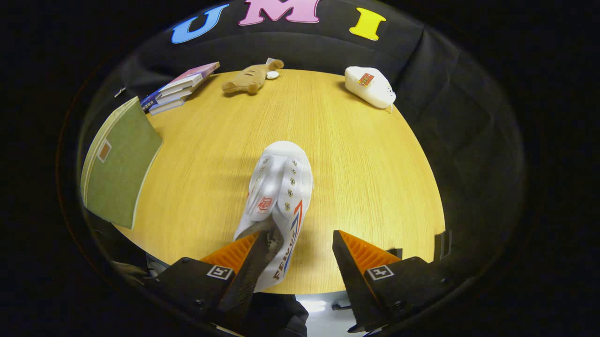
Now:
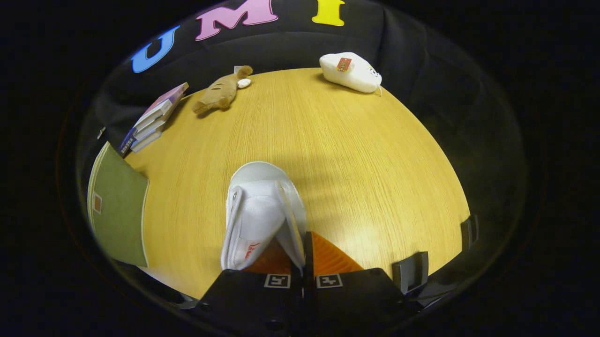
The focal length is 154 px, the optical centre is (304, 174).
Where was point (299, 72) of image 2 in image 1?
[324, 76]
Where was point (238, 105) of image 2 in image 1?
[264, 93]
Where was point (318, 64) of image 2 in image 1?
[342, 73]
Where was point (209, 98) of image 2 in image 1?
[240, 81]
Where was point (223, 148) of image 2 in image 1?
[245, 127]
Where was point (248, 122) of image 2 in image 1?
[272, 111]
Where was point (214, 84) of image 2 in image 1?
[247, 70]
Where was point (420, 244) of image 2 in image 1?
[396, 241]
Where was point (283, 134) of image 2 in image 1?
[301, 127]
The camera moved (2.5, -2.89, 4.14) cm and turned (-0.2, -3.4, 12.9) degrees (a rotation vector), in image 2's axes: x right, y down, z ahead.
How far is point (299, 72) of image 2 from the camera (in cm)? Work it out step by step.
In image 1: (324, 76)
Lens distortion: too large to triangulate
Estimated depth ≈ 45.6 cm
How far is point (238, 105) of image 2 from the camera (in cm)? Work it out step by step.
In image 1: (264, 93)
Lens distortion: too large to triangulate
Estimated depth ≈ 34.2 cm
